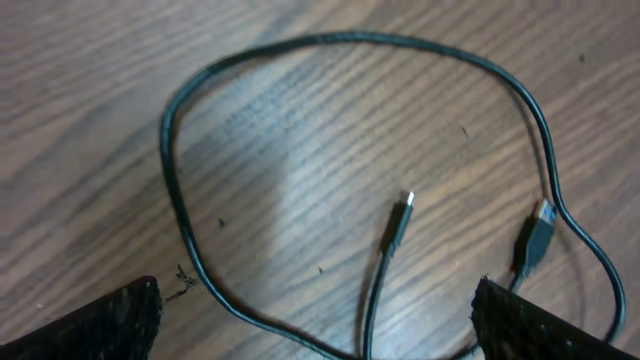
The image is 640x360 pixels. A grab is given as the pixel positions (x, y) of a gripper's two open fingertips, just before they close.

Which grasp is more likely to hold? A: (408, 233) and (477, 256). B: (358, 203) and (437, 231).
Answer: B

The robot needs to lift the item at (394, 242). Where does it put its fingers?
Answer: [[375, 218], [418, 233]]

